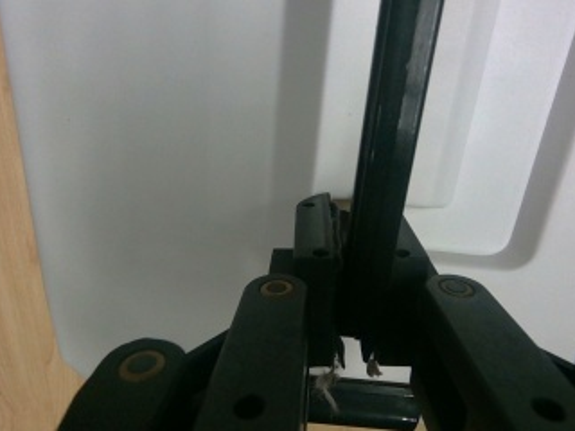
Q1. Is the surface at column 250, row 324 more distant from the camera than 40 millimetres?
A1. yes

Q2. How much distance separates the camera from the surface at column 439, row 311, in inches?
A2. 2.7 inches

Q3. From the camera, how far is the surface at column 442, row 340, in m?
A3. 0.065 metres

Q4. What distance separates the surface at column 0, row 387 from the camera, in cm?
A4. 33.3 centimetres

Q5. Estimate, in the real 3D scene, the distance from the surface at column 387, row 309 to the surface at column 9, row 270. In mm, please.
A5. 303 millimetres

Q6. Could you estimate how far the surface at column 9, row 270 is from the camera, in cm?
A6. 28.7 centimetres

